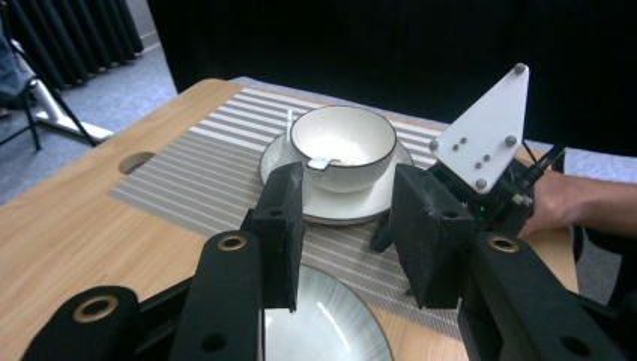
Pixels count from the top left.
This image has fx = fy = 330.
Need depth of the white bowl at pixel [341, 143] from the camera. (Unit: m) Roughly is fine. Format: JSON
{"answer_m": 0.39}
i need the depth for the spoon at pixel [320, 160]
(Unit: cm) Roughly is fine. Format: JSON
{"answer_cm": 30}
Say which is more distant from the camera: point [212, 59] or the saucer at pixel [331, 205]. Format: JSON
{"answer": "point [212, 59]"}
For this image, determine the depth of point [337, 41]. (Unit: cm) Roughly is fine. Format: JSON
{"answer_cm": 130}
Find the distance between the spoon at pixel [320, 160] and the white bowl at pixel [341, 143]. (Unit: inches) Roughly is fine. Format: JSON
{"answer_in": 4}
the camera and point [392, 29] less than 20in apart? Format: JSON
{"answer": false}
